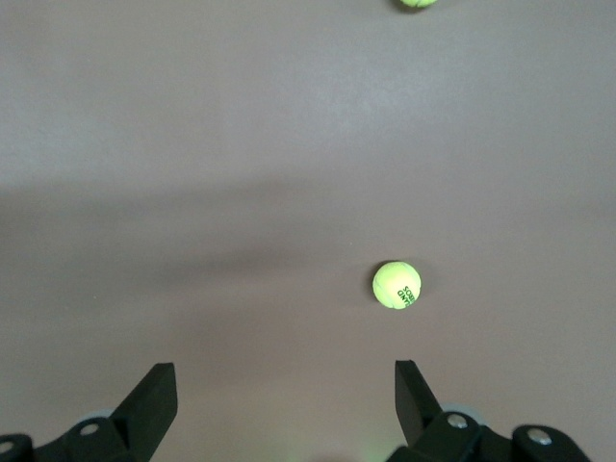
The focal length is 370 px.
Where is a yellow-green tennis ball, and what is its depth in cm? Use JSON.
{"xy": [397, 283], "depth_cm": 52.1}
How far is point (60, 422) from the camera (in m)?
0.643
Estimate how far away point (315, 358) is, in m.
0.613
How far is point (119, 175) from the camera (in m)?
0.536
